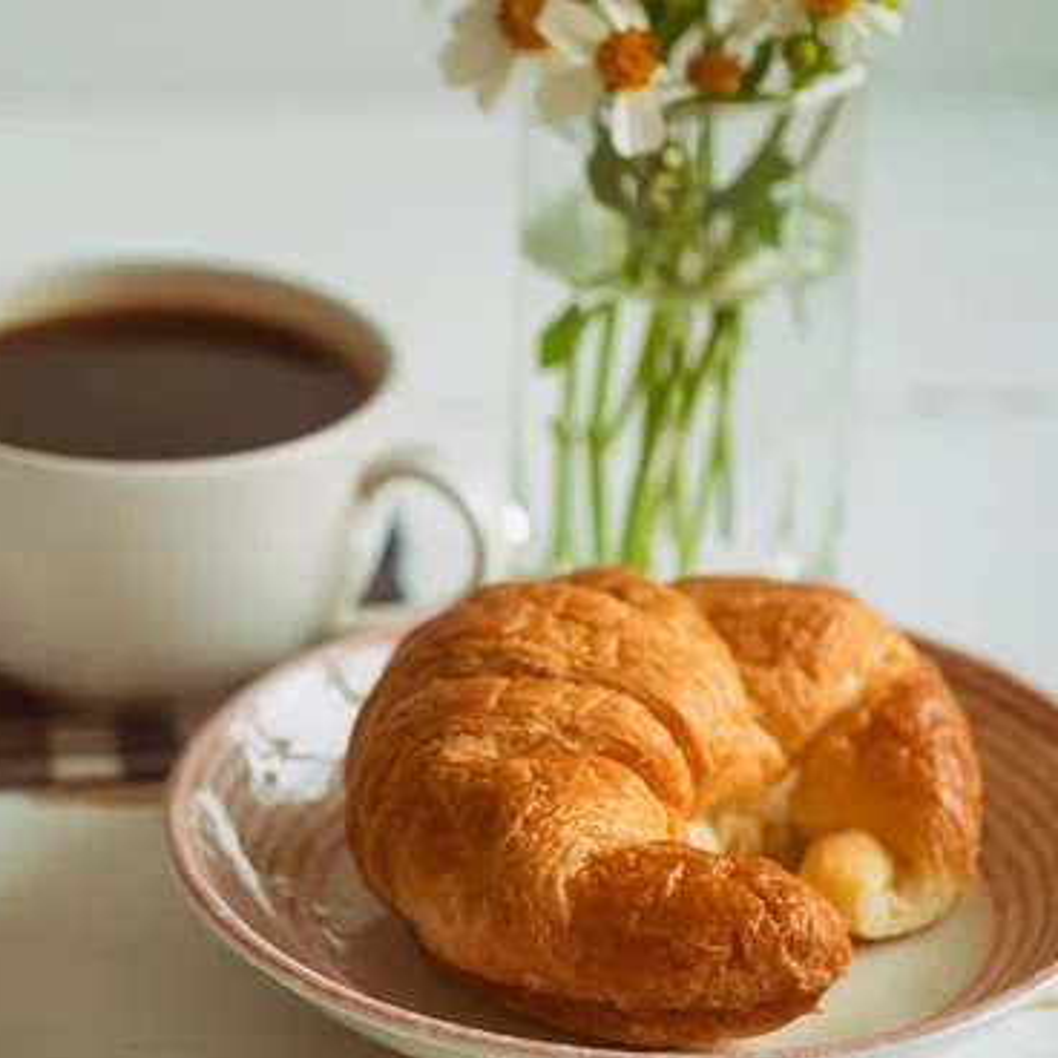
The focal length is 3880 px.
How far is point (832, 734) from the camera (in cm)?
67.6
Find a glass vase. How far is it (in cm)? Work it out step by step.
Position in the image: (685, 343)
Edge pixels: (651, 573), (731, 102)
Size in pixels = √((731 − 651)² + (573 − 102)²) = 478 px
Actual size ≈ 9.4 cm
Distance = focal length × actual size / size in pixels = 3880 × 9.4 / 478 = 76.3 cm
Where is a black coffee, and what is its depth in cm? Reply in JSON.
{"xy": [145, 386], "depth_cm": 78.3}
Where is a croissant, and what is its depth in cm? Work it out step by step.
Position in the image: (662, 800)
Edge pixels: (346, 800), (978, 800)
Size in pixels = 978 − 346 = 632 px
Actual size ≈ 10.7 cm
Distance = focal length × actual size / size in pixels = 3880 × 10.7 / 632 = 65.7 cm
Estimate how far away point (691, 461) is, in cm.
77.2
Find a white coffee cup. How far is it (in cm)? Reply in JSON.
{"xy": [150, 521], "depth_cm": 73.6}
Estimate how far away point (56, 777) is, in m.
0.75
